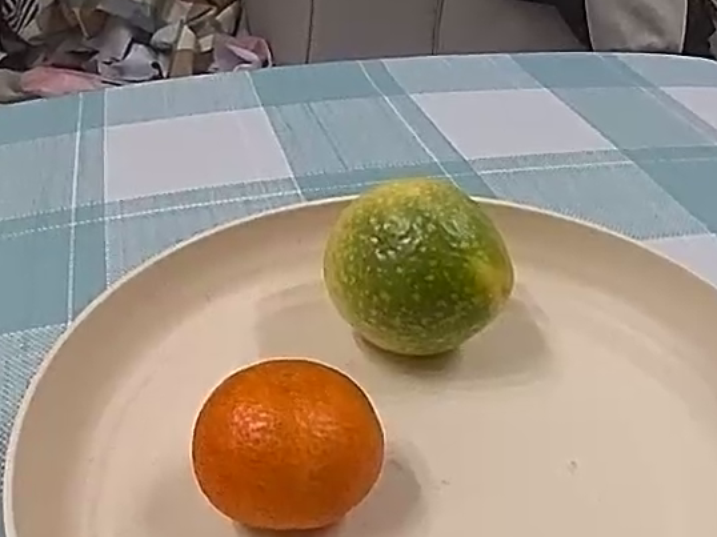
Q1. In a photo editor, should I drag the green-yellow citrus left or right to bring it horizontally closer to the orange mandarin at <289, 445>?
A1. Left.

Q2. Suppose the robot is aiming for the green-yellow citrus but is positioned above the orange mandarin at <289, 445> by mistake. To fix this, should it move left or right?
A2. Right.

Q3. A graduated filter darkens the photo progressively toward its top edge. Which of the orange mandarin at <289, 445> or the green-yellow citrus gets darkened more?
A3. The green-yellow citrus.

